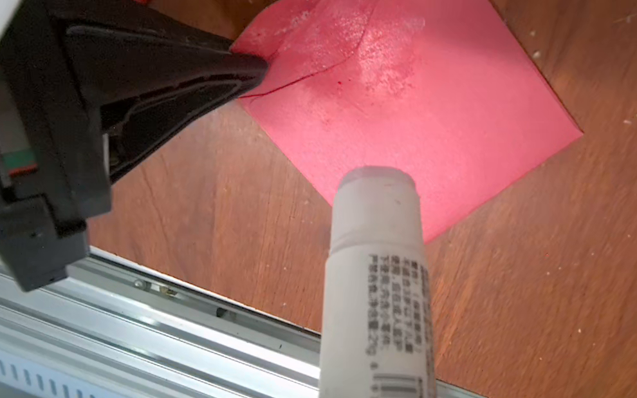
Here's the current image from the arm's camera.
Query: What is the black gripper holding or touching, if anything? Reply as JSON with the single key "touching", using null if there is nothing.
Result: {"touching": "pink paper flap"}
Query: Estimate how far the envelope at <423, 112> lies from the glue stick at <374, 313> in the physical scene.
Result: 4.5 inches
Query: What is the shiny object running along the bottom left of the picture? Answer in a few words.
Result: a silver metal rail
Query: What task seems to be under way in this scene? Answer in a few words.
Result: gluing an envelope shut
